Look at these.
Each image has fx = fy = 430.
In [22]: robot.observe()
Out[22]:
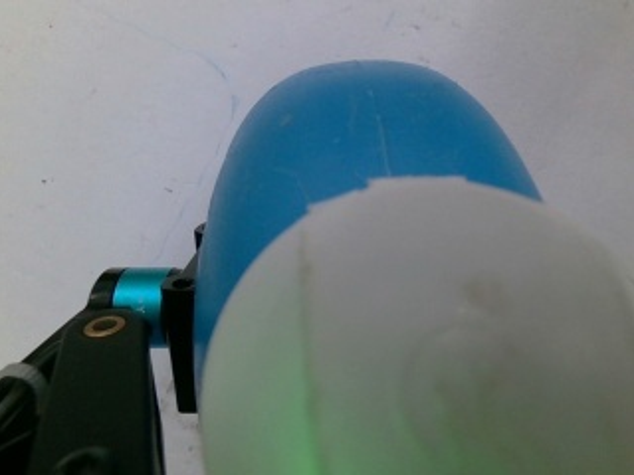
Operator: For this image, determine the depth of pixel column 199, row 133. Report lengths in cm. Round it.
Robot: 23
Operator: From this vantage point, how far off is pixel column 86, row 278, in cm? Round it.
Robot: 23
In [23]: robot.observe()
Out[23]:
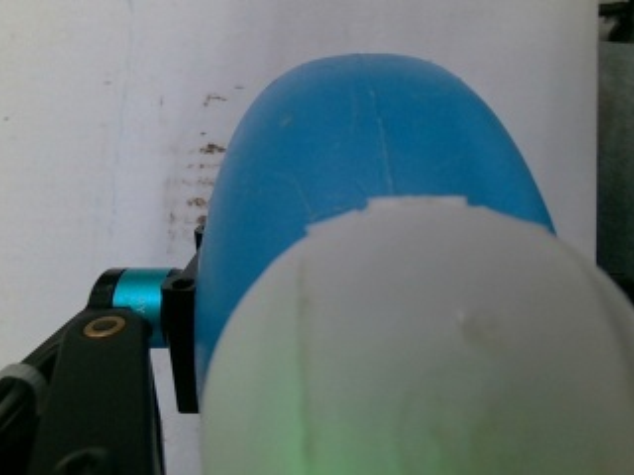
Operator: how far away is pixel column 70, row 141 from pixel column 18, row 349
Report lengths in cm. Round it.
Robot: 14
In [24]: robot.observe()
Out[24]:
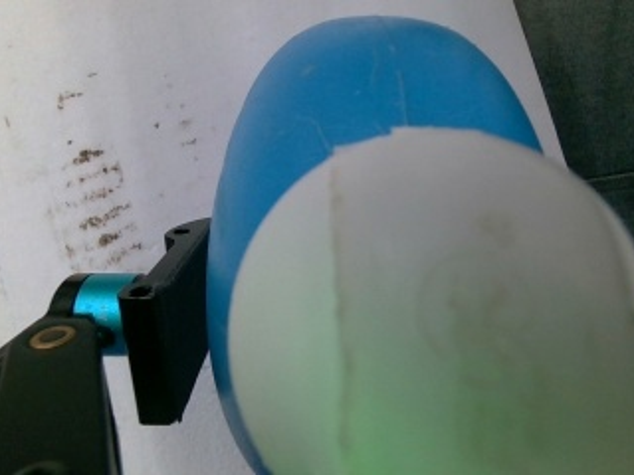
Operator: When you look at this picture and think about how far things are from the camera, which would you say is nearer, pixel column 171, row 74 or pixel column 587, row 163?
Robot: pixel column 171, row 74
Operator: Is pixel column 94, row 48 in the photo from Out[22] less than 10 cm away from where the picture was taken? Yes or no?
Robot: no
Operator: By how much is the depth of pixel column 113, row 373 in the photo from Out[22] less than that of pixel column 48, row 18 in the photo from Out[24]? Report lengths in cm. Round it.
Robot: 16
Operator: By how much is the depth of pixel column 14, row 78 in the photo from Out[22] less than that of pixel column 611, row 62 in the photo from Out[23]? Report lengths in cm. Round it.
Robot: 13
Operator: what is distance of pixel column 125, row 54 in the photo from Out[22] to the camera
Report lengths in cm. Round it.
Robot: 24
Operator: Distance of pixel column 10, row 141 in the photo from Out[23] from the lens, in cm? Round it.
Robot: 28
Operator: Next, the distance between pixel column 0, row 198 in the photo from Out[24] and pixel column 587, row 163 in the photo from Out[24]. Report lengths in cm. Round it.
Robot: 36
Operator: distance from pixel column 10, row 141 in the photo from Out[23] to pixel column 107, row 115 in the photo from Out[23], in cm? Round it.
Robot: 7
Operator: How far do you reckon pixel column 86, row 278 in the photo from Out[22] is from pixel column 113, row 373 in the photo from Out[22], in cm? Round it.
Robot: 18
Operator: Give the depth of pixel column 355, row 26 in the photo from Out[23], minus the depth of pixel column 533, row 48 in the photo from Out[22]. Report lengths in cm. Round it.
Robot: 4
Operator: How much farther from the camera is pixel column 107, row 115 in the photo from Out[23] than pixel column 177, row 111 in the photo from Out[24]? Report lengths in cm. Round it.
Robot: 5
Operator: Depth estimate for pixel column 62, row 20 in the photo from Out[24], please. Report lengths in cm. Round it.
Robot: 23
